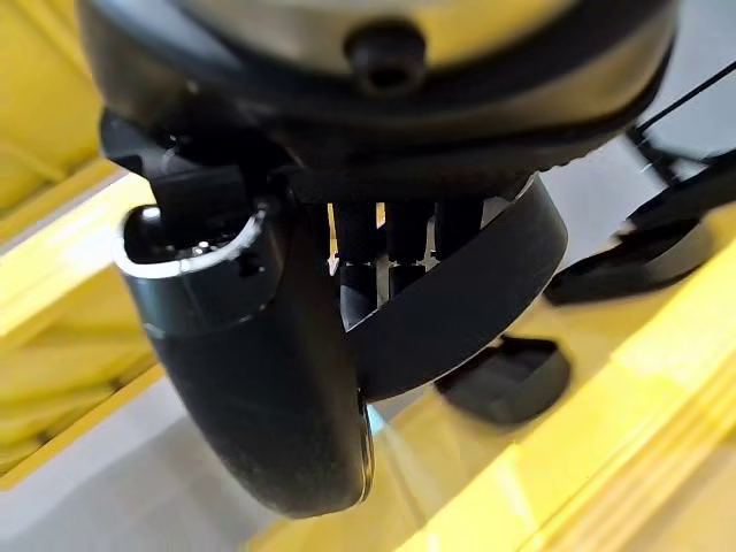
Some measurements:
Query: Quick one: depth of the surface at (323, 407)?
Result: 0.078 m
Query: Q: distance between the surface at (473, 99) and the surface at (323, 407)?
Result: 0.065 m
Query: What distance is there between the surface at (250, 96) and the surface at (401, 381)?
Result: 0.079 m
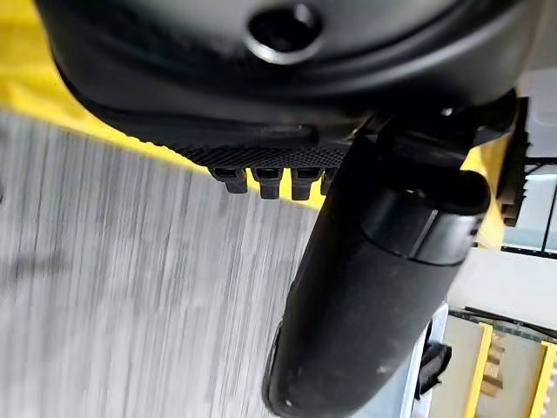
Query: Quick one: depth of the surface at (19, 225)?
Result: 0.478 m
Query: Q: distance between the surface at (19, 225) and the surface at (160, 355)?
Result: 0.475 m
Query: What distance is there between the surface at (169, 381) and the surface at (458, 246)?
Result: 0.944 m
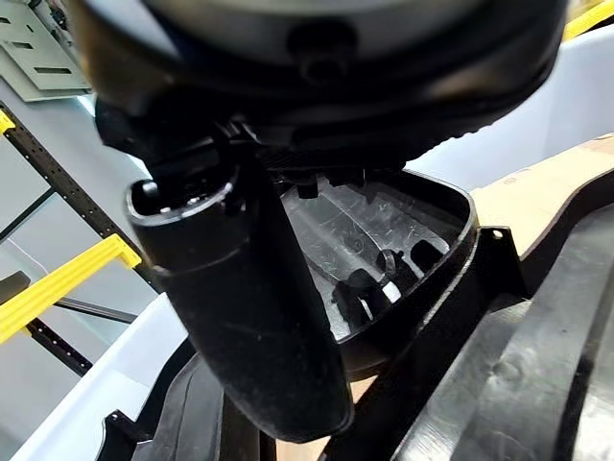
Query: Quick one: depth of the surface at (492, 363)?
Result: 0.142 m
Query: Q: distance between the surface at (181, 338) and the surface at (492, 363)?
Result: 0.355 m
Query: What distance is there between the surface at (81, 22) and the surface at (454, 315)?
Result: 0.152 m
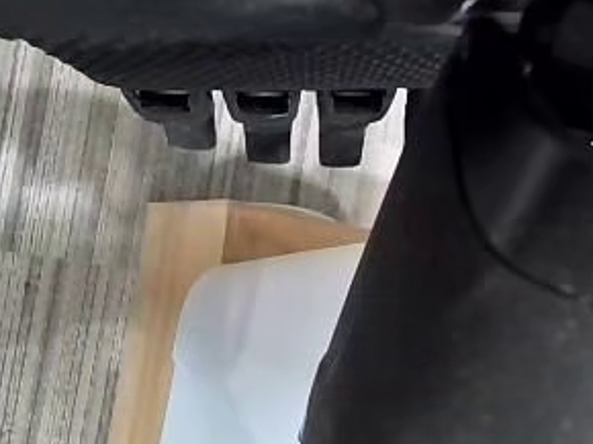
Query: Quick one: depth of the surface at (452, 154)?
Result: 0.074 m
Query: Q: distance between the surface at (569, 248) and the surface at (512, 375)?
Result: 0.018 m
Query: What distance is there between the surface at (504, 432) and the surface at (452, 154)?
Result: 0.036 m
